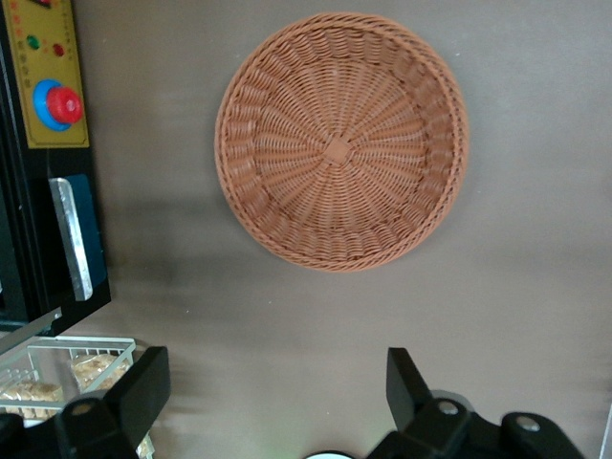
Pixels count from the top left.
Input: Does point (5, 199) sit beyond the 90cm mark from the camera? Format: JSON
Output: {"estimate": false}
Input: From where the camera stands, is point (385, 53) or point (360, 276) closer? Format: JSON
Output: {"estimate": "point (385, 53)"}
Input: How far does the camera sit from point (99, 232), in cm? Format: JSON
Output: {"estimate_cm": 56.2}
